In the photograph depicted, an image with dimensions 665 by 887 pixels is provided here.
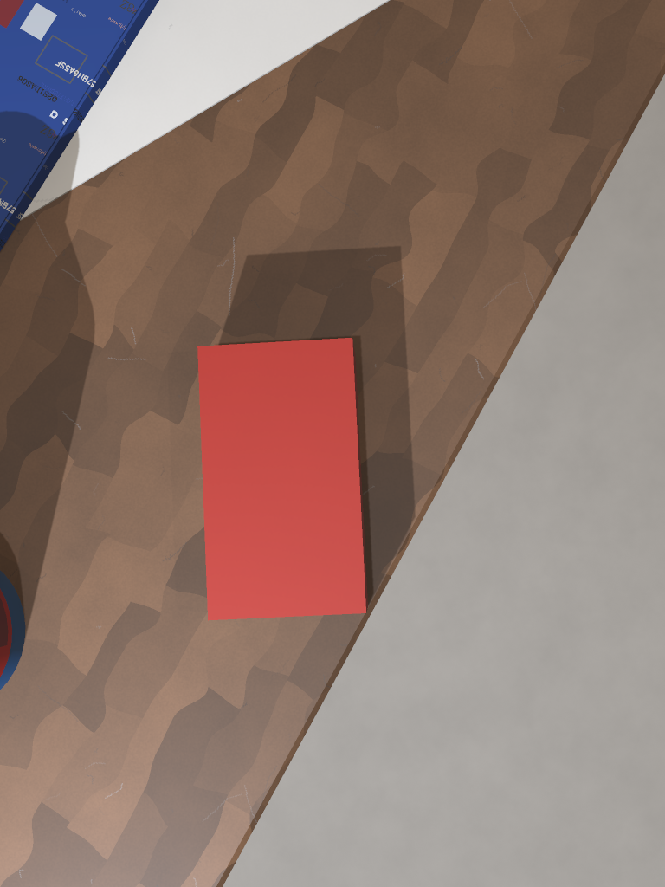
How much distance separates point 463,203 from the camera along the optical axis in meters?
0.42

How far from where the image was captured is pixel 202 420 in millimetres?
380

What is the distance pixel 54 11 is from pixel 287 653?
251 millimetres

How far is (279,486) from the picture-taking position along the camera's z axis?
377 millimetres

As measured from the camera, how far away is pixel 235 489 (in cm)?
37.8

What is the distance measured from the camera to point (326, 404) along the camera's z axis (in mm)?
379

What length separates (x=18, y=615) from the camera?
15.97 inches

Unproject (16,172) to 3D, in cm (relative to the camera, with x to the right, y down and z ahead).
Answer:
(-11.6, -9.9, 41.5)

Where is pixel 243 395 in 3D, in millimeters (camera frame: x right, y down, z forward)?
(-30, -16, 381)

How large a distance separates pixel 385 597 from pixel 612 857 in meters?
0.39

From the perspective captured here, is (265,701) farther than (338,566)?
Yes

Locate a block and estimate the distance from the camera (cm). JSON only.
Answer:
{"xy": [281, 479], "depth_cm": 37.8}

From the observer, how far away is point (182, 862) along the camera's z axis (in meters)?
0.40

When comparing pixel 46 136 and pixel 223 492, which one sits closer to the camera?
pixel 223 492

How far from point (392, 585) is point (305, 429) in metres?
0.96

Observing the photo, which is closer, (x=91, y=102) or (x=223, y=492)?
(x=223, y=492)

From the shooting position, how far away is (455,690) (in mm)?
1307

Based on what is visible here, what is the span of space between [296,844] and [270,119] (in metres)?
1.05
